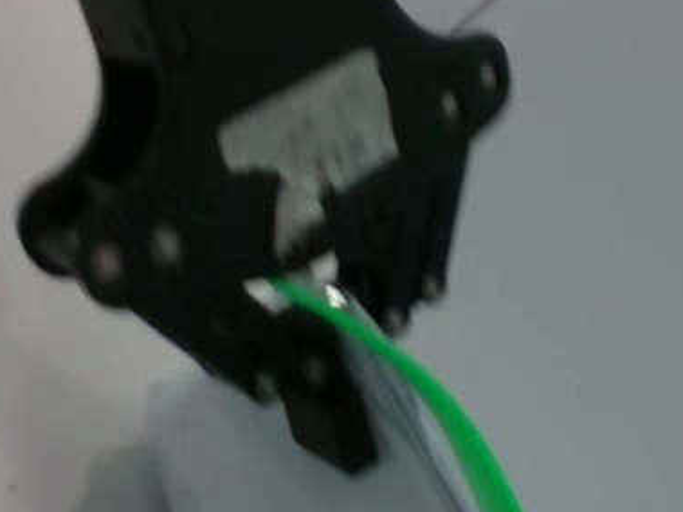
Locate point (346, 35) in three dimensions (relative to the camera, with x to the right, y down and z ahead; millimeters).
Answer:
(1, -30, 150)

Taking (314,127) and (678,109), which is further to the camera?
(678,109)

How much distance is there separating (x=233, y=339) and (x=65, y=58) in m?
0.178

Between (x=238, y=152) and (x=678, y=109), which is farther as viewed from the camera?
(x=678, y=109)

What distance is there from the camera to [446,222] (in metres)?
0.170

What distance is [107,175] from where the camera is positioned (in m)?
0.147

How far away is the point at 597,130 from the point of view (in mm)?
436

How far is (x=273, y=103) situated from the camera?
0.146 m

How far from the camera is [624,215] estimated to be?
16.49 inches

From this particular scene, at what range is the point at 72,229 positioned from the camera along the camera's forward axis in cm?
13.7

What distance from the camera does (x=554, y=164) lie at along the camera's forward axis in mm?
439

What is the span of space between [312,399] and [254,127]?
0.147 feet

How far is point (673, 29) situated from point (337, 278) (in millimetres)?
310

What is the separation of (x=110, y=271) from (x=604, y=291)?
0.997 ft

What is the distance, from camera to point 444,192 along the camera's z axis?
167mm

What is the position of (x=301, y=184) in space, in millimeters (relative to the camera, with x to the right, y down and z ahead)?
(-5, -10, 151)

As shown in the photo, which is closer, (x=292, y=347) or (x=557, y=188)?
(x=292, y=347)

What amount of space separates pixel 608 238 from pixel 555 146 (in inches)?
1.84

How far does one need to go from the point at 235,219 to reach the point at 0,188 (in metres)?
0.154

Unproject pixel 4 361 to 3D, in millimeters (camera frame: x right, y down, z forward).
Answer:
(-82, 26, 265)

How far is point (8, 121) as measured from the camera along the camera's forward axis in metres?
0.289
